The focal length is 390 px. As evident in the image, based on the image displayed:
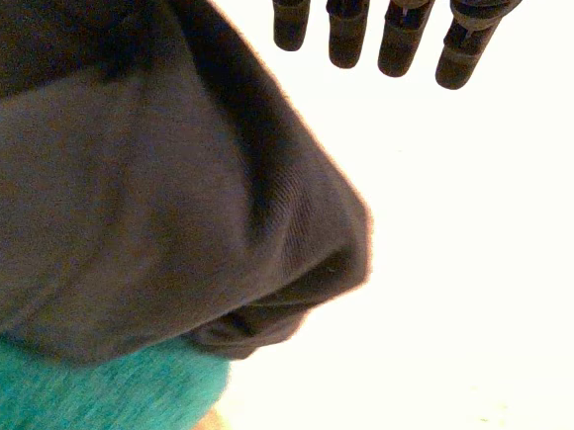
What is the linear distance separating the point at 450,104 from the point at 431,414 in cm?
41.1

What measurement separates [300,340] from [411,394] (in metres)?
0.155

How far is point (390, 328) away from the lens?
0.510 m

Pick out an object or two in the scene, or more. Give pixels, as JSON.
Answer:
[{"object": "teal cloth", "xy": [58, 397]}, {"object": "dark cloth", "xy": [137, 170]}]

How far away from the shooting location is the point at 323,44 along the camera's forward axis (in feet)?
1.819

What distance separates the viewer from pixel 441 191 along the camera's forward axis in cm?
53.2

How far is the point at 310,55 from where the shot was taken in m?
0.552

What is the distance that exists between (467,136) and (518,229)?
0.463 ft

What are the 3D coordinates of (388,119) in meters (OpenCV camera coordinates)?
(0.140, -0.133, 0.543)

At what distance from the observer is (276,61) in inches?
21.68

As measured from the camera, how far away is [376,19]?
0.558 m

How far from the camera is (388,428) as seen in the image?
1.628 ft

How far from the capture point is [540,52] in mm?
556

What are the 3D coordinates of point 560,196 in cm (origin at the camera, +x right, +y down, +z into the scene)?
(36.8, -2.5, 53.3)

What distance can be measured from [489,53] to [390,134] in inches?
7.38
